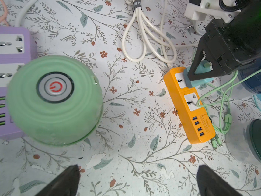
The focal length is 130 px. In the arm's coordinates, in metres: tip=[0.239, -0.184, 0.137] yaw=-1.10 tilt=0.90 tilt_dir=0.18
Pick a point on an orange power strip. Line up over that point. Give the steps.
Orange power strip: at (190, 109)
Where the gripper would land: (114, 162)
Gap right in the image ≈ 0.143 m
Gap up in the image ≈ 0.090 m
Image right, in the arm's axes = (cos(yaw), sin(yaw)) = (cos(-1.10), sin(-1.10)) = (0.454, -0.891)
Image up, in the arm's axes = (-sin(yaw), cos(yaw)) = (0.891, 0.454)
Move = gap right × image right + gap up × image up = 0.143 × (0.454, -0.891) + 0.090 × (0.891, 0.454) = (0.145, -0.087) m
Target = tip + move = (0.239, -0.184) + (0.145, -0.087) = (0.384, -0.271) m
Length of the move = √(0.145² + (-0.087)²) = 0.169 m
Already lined up (within 0.02 m)? 0.169 ≥ 0.02, so no
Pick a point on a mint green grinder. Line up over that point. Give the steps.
Mint green grinder: at (54, 99)
Where the gripper would land: (114, 162)
Gap right in the image ≈ -0.071 m
Gap up in the image ≈ 0.052 m
Image right, in the arm's axes = (cos(yaw), sin(yaw)) = (cos(-1.10), sin(-1.10)) = (0.454, -0.891)
Image up, in the arm's axes = (-sin(yaw), cos(yaw)) = (0.891, 0.454)
Move = gap right × image right + gap up × image up = -0.071 × (0.454, -0.891) + 0.052 × (0.891, 0.454) = (0.014, 0.087) m
Target = tip + move = (0.239, -0.184) + (0.014, 0.087) = (0.253, -0.097) m
Length of the move = √(0.014² + 0.087²) = 0.088 m
Already lined up (within 0.02 m)? 0.088 ≥ 0.02, so no
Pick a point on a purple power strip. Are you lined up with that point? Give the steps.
Purple power strip: at (8, 46)
Where the gripper would land: (114, 162)
Gap right in the image ≈ -0.169 m
Gap up in the image ≈ 0.150 m
Image right, in the arm's axes = (cos(yaw), sin(yaw)) = (cos(-1.10), sin(-1.10)) = (0.454, -0.891)
Image up, in the arm's axes = (-sin(yaw), cos(yaw)) = (0.891, 0.454)
Move = gap right × image right + gap up × image up = -0.169 × (0.454, -0.891) + 0.150 × (0.891, 0.454) = (0.057, 0.219) m
Target = tip + move = (0.239, -0.184) + (0.057, 0.219) = (0.296, 0.035) m
Length of the move = √(0.057² + 0.219²) = 0.226 m
Lined up (within 0.02 m)? 0.226 ≥ 0.02, so no
